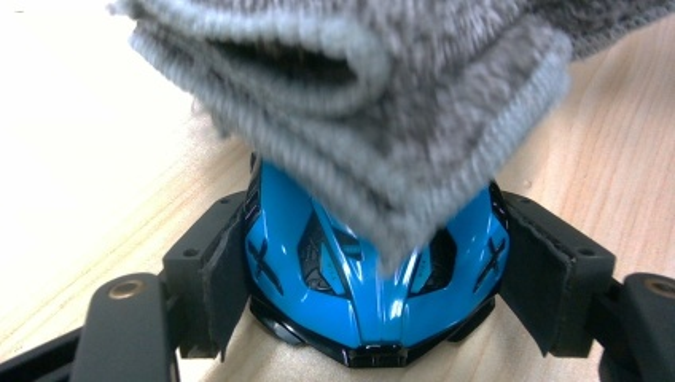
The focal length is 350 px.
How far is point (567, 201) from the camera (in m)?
0.117
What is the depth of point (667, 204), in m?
0.117
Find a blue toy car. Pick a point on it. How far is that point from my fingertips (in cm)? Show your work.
Where the fingertips would meet: pixel (367, 214), depth ≈ 11.4 cm
Blue toy car: pixel (371, 317), depth ≈ 7.1 cm
Ahead = object depth − fingertip depth = 7.1 − 11.4 = -4.3 cm
Right of the fingertips ≈ -0.3 cm
Down from the fingertips ≈ 1.9 cm
Total distance = √(ahead² + right² + down²) = √((-4.3)² + (-0.3)² + 1.9²) = 4.7 cm
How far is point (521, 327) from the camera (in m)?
0.097
